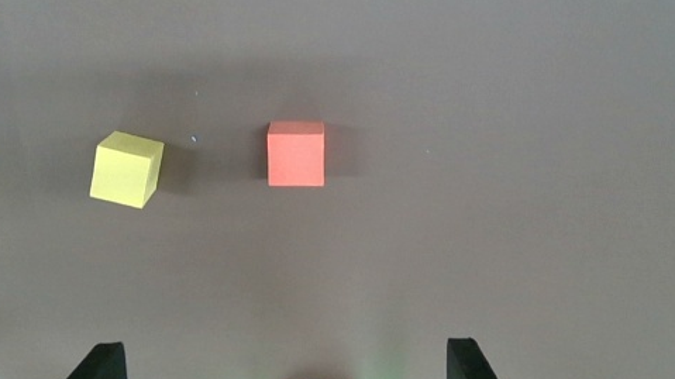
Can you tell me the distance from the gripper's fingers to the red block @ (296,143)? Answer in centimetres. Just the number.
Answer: 44.0
